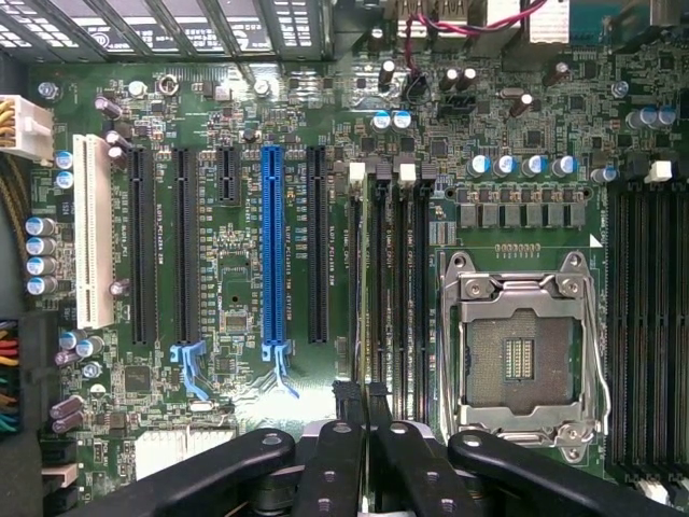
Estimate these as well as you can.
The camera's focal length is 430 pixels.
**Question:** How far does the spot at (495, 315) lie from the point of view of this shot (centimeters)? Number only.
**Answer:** 19.7

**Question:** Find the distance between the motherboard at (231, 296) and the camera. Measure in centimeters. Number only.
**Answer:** 20.2

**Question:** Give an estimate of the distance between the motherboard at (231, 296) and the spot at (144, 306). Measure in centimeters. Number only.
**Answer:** 4.0

